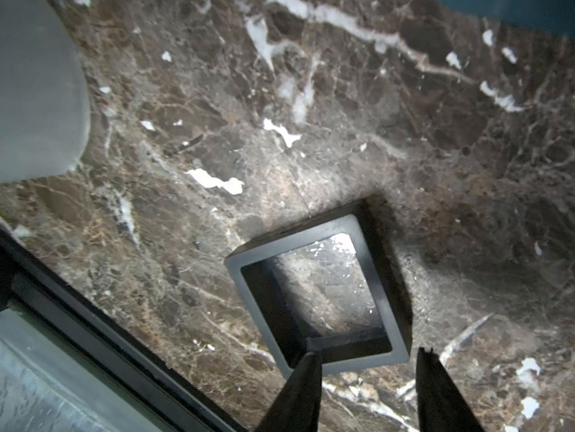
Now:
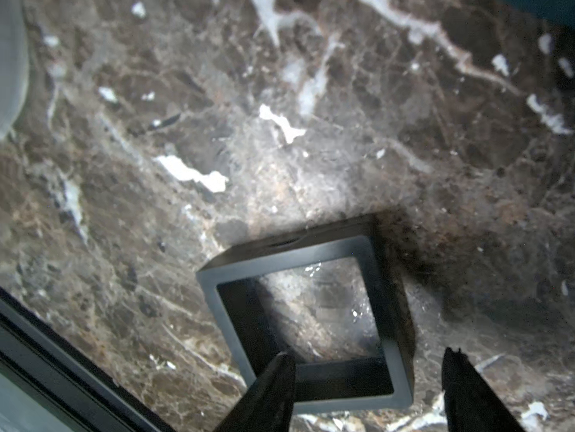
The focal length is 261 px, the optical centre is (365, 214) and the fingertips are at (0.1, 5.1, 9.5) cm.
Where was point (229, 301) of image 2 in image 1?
[251, 283]
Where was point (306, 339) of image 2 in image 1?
[319, 315]
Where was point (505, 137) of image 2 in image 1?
[466, 120]
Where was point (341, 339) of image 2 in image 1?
[348, 312]
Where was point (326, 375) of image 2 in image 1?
[337, 344]
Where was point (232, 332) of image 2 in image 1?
[256, 308]
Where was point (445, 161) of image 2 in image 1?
[418, 147]
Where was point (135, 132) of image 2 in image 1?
[169, 153]
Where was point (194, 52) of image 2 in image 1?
[209, 84]
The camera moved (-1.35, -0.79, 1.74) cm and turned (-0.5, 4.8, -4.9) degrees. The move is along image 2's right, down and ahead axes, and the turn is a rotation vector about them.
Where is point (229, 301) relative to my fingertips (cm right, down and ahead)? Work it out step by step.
In image 1: (251, 283)
Lens distortion: small
Without the rotation = (251, 283) rotated by (0.5, -4.8, 4.9) degrees = (218, 272)
Disparity in y = 272 − 301 = -29 px
Pixels from centre = 272 − 214 = 58 px
Depth = (focal length × move down − pixels from centre × move ahead) ÷ disparity = (261 × (-0.79) − 58 × 1.74) ÷ (-29) = (-206.19 − 100.92) ÷ (-29) = -307.11 ÷ (-29) = 10.6 cm
Right of the camera ≈ -5.6 cm
Down from the camera ≈ 3.3 cm
From the fingertips = (right, down, depth) − fingertips = (-5.6, 3.3, 10.6) − (0.1, 5.1, 9.5) = (-5.7, -1.8, 1.1) cm
If I closed now, would that point be between the fingertips? no
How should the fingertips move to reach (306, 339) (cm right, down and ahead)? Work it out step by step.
In image 1: (319, 315)
Lens distortion: small
Without the rotation = (319, 315) rotated by (0.5, -4.8, 4.9) degrees = (288, 309)
Disparity in y = 309 − 339 = -30 px
Pixels from centre = 309 − 214 = 95 px
Depth = (focal length × move down − pixels from centre × move ahead) ÷ disparity = (261 × (-0.79) − 95 × 1.74) ÷ (-30) = (-206.19 − 165.3) ÷ (-30) = -371.49 ÷ (-30) = 12.4 cm
Right of the camera ≈ -2.8 cm
Down from the camera ≈ 5.6 cm
From the fingertips = (right, down, depth) − fingertips = (-2.8, 5.6, 12.4) − (0.1, 5.1, 9.5) = (-2.9, 0.5, 2.9) cm
If I closed now, would that point be between the fingertips? no
